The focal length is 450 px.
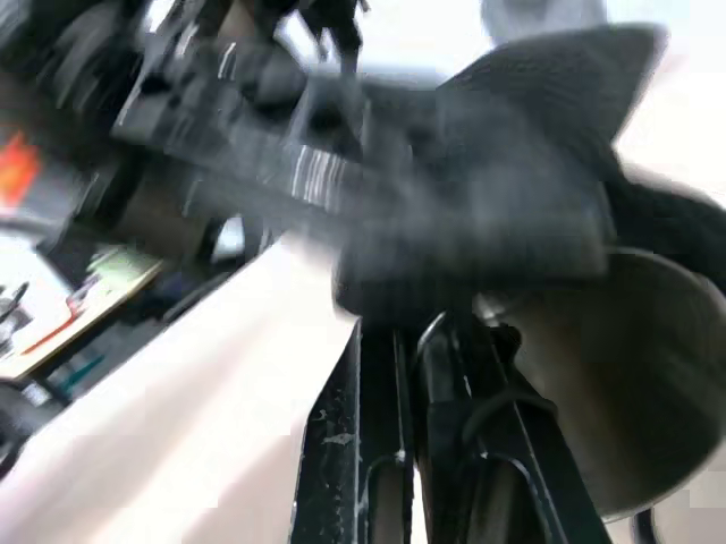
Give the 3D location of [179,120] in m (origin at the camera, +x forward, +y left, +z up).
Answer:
(0.080, 0.033, 0.028)

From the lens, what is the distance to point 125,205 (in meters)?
0.088

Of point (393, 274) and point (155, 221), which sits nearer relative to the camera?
point (393, 274)

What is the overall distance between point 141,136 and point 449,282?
6.2 centimetres

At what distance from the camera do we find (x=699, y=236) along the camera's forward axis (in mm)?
96

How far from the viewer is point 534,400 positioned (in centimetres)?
6.2

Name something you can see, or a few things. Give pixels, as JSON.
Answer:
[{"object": "metal cup", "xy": [618, 375]}]

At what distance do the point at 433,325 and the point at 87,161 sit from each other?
2.87 inches

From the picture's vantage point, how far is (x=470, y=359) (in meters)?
0.065

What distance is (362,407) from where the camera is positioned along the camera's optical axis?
6.1 centimetres

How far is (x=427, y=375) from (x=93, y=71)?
0.286 ft

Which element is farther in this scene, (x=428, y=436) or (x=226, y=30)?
(x=226, y=30)

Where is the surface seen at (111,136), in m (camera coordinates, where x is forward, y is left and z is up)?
(0.084, 0.048, 0.026)

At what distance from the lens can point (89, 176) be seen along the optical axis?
8.6 centimetres

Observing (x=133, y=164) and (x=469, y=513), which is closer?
(x=469, y=513)

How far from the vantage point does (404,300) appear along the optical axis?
2.70 inches

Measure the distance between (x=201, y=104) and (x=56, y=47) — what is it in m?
0.035

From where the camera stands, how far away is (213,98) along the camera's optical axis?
0.082 m
